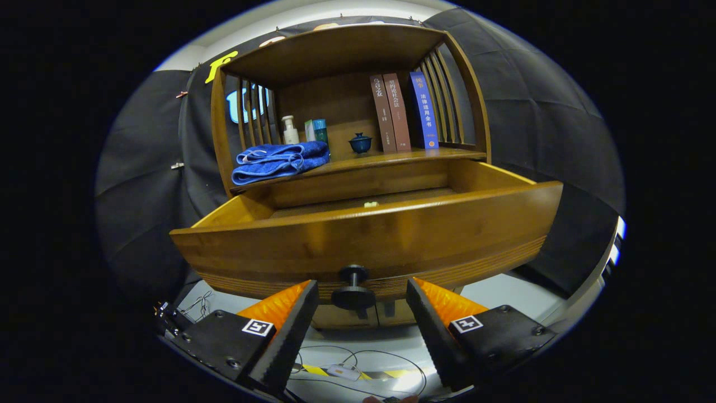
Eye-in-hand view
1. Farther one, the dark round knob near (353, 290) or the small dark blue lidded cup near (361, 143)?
The small dark blue lidded cup
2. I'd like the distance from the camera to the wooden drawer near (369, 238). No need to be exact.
139mm
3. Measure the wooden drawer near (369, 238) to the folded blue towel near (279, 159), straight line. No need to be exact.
260mm
